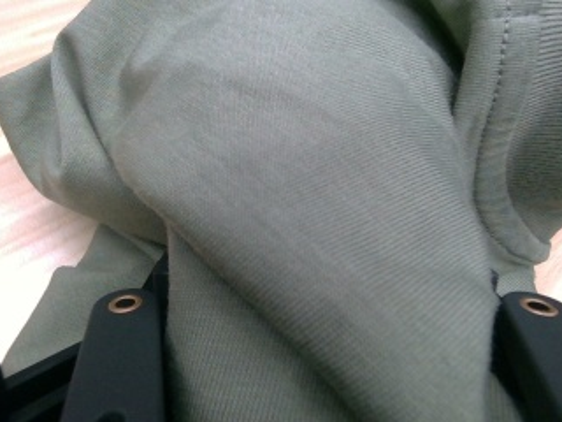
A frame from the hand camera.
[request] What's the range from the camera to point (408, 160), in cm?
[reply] Point (408, 160) sits about 6.4 cm away.
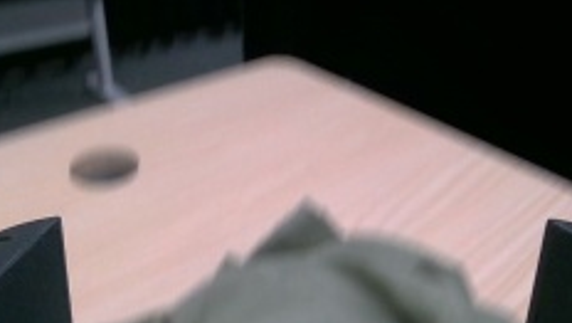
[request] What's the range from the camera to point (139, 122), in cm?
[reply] Point (139, 122) sits about 44.3 cm away.
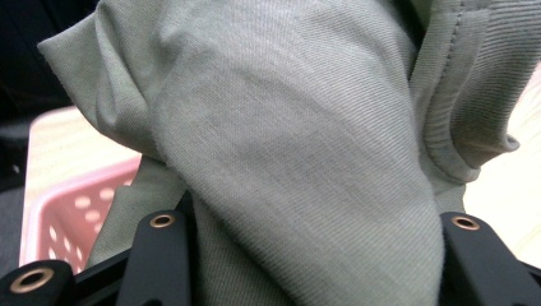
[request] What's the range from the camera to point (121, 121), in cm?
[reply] Point (121, 121) sits about 8.7 cm away.
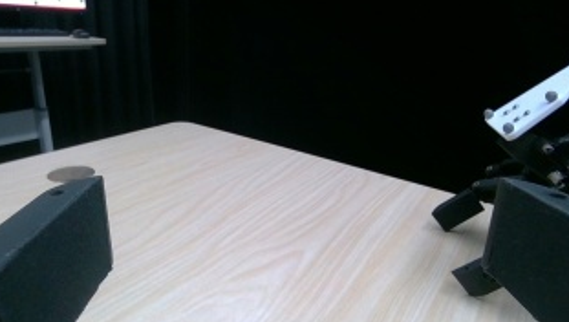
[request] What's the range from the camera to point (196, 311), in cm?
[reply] Point (196, 311) sits about 25.2 cm away.
